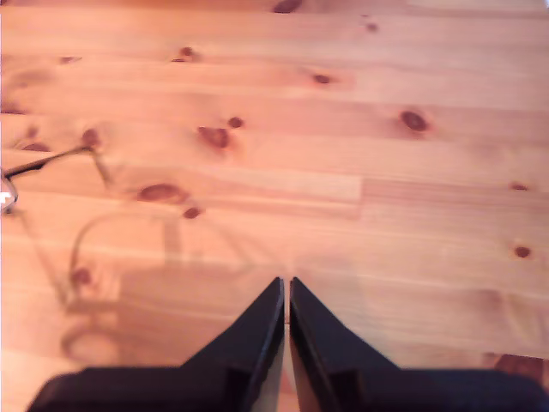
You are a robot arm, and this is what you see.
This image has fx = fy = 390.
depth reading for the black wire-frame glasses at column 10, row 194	37.9 centimetres.
